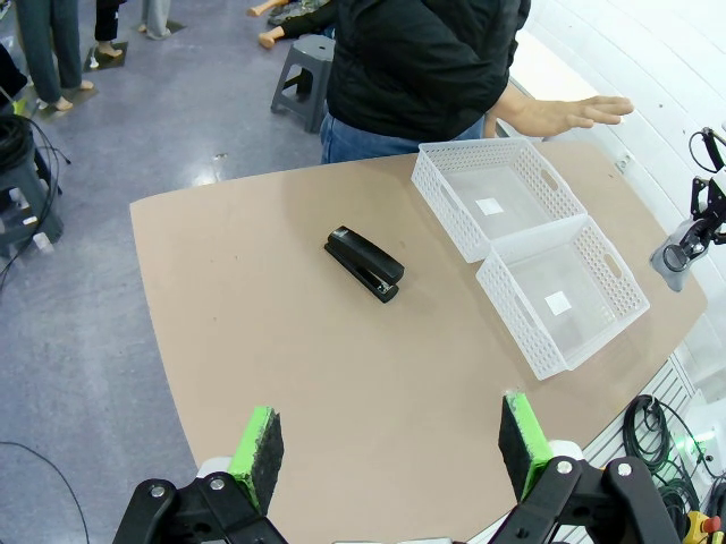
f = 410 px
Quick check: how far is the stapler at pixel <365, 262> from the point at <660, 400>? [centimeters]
80.9 cm
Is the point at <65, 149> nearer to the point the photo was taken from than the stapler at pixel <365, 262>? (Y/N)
N
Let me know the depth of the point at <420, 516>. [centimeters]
42.6 cm
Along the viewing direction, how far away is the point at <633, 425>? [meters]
0.715 m
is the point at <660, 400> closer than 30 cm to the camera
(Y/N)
N
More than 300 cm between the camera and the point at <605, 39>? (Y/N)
N
